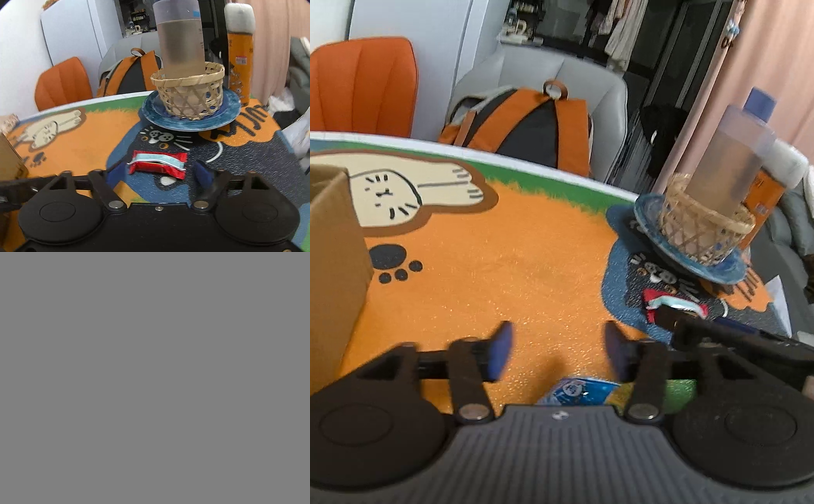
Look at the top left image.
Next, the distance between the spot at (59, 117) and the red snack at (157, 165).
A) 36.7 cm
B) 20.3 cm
A) 36.7 cm
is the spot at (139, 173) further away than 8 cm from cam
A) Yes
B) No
A) Yes
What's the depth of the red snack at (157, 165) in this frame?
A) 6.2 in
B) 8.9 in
A) 6.2 in
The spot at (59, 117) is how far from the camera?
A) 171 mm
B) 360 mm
B) 360 mm
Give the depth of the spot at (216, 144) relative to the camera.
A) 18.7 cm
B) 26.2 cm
A) 18.7 cm
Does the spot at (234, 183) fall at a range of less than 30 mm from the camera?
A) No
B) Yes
A) No
